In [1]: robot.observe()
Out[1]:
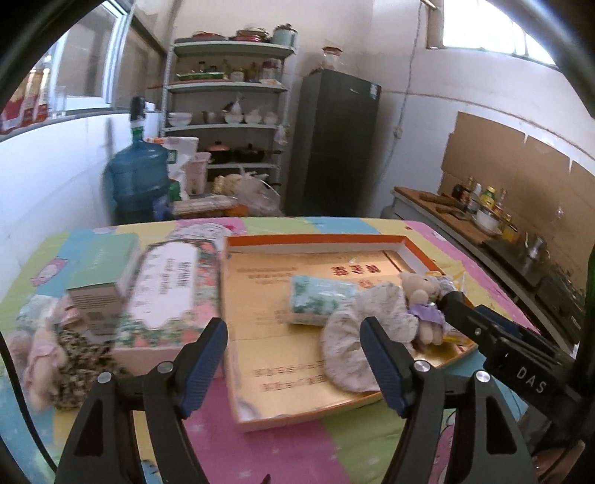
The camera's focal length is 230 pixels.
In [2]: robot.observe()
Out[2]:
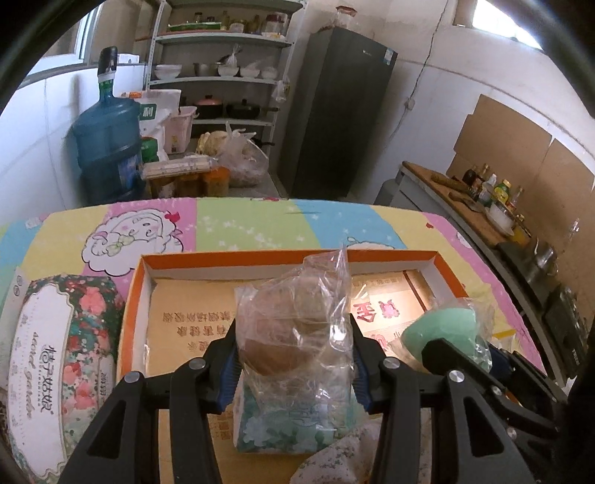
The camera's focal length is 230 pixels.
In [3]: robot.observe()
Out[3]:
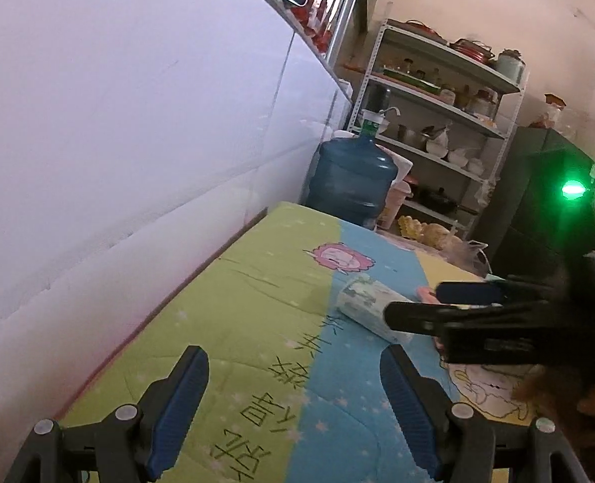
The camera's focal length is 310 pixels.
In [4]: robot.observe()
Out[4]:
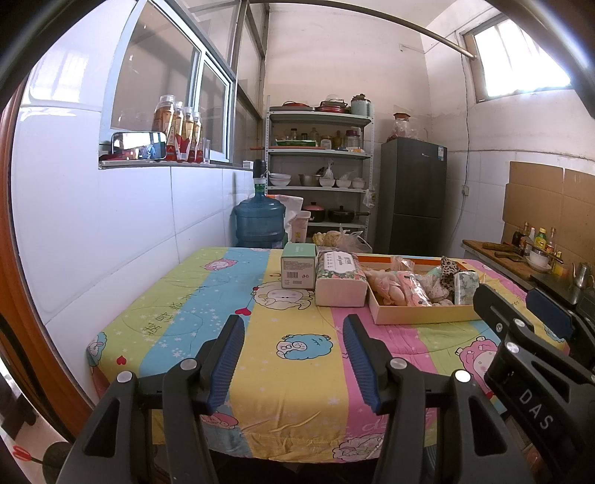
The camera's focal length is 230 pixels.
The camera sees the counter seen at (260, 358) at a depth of 0.265 meters.
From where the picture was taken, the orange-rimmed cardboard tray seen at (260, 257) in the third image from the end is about 0.172 meters away.
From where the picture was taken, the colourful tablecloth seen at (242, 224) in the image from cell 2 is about 0.242 meters away.
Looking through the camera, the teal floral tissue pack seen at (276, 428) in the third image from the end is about 0.087 meters away.
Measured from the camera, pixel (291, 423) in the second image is 0.089 meters away.
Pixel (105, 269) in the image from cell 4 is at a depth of 0.295 meters.
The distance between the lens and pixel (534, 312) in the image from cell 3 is 0.113 meters.
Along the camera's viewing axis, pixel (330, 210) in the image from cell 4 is 2.196 meters out.
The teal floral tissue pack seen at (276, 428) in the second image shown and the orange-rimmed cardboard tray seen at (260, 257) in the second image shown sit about 0.119 meters from each other.
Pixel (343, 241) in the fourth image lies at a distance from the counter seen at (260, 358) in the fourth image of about 1.101 meters.
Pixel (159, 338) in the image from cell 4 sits 0.277 meters from the camera.
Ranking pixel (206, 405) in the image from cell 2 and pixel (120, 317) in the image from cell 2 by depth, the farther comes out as pixel (120, 317) in the image from cell 2.
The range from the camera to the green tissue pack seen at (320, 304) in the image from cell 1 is 0.209 meters.
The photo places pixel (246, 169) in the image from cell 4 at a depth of 1.358 meters.
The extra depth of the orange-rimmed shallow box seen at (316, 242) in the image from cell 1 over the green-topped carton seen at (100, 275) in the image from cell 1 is 0.177 meters.
